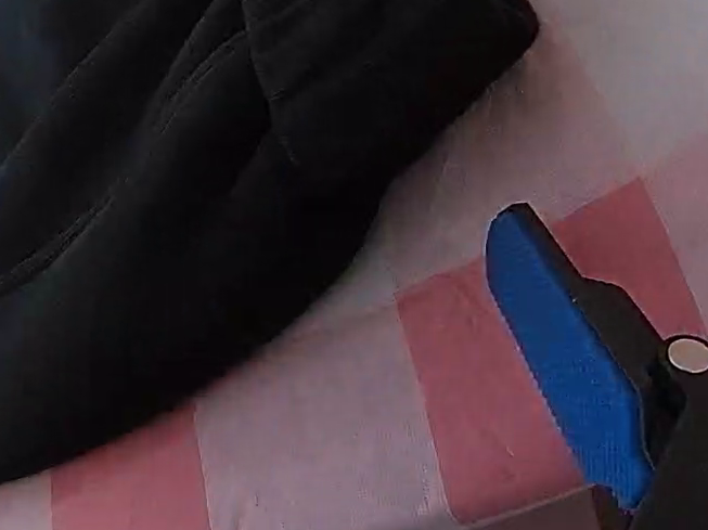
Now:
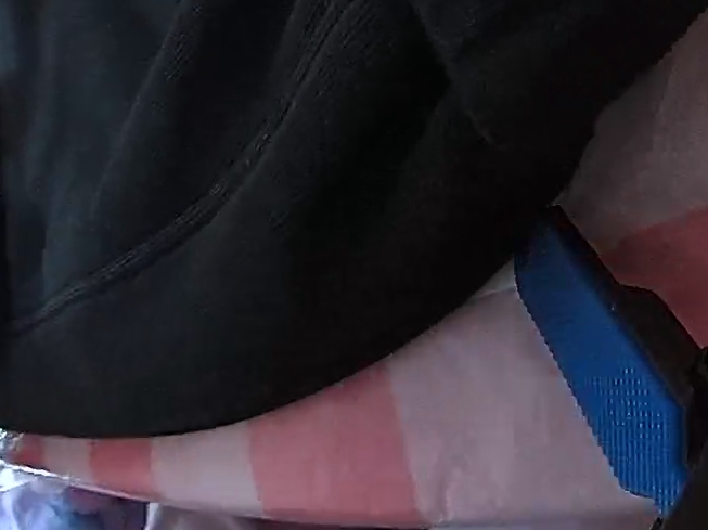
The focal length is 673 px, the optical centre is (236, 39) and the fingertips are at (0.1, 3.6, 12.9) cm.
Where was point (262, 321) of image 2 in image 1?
[86, 368]
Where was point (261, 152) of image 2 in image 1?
[110, 196]
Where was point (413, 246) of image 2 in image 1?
[230, 297]
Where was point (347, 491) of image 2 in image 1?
out of view
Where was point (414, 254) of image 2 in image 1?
[230, 303]
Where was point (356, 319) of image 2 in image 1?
[172, 364]
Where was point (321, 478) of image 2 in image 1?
[120, 526]
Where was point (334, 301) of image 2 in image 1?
[154, 349]
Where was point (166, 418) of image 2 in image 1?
out of view
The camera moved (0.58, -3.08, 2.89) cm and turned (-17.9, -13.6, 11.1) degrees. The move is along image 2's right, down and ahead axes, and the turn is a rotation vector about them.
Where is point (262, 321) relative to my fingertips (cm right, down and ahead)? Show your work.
Same point in image 1: (86, 368)
Lens distortion: too large to triangulate
Depth by eye ≈ 14.0 cm
Right of the camera ≈ 0.6 cm
Down from the camera ≈ 6.3 cm
From the fingertips = (right, down, depth) − fingertips = (0.6, 6.3, 14.0) − (0.1, 3.6, 12.9) = (0.5, 2.7, 1.1) cm
If I closed now, would that point be between the fingertips? no
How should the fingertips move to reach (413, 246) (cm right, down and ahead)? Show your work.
Same point in image 1: (230, 297)
Lens distortion: significant, but it mostly cancels in the depth
Without the rotation = (230, 297) rotated by (17.9, 13.6, -11.1) degrees = (417, 61)
Shift in y = 61 − 246 = -185 px
Pixels from centre = 61 − 39 = 22 px
Depth = (focal length × move down − pixels from centre × move ahead) ÷ shift = (673 × (-3.08) − 22 × 2.89) ÷ (-185) = (-2072.84 − 63.58) ÷ (-185) = -2136.42 ÷ (-185) = 11.5 cm
Right of the camera ≈ 3.2 cm
Down from the camera ≈ 3.8 cm
From the fingertips = (right, down, depth) − fingertips = (3.2, 3.8, 11.5) − (0.1, 3.6, 12.9) = (3.1, 0.2, -1.4) cm
If I closed now, would that point be between the fingertips? maybe
